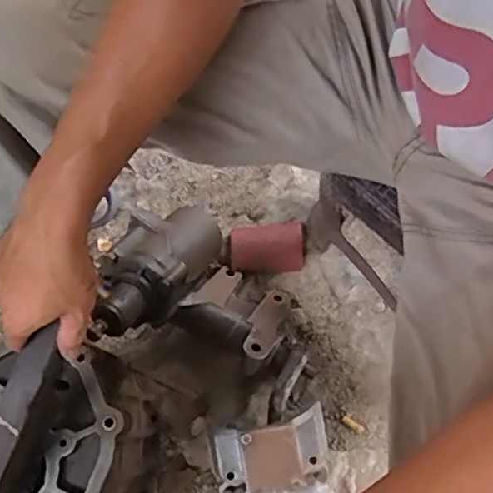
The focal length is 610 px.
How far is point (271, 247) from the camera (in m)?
0.864
